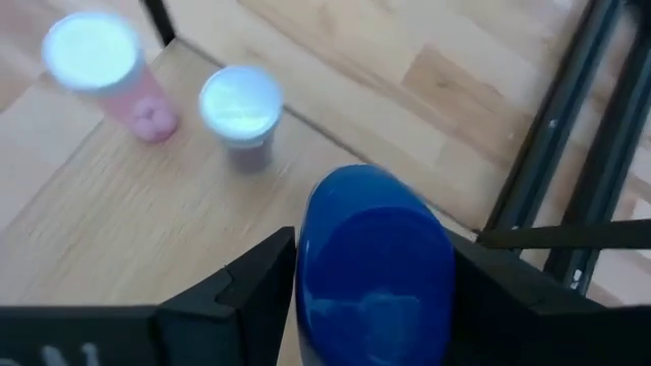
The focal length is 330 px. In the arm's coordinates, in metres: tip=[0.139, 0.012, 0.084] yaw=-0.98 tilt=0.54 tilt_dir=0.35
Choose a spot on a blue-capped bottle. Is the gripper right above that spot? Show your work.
Blue-capped bottle: pixel (375, 266)
Where the gripper would land: (363, 240)
Gap right in the picture ≈ -0.005 m, after correcting for the viewing angle (in raw pixels, the point is right of the landing spot)
Gap up in the picture ≈ -0.005 m
Picture right, in the arm's axes = (cos(yaw), sin(yaw)) = (cos(-0.98), sin(-0.98)) = (0.557, -0.830)
Picture up, in the arm's axes = (-sin(yaw), cos(yaw)) = (0.830, 0.557)
Move = gap right * picture right + gap up * picture up = -0.005 * (0.557, -0.830) + (-0.005) * (0.830, 0.557) = (-0.007, 0.001) m
New position = tip + move = (0.139, 0.012) + (-0.007, 0.001) = (0.132, 0.013) m
Length of the move = sqrt((-0.007)^2 + 0.001^2) = 0.007 m
Lined up (within 0.02 m)? 0.007 < 0.02, so yes
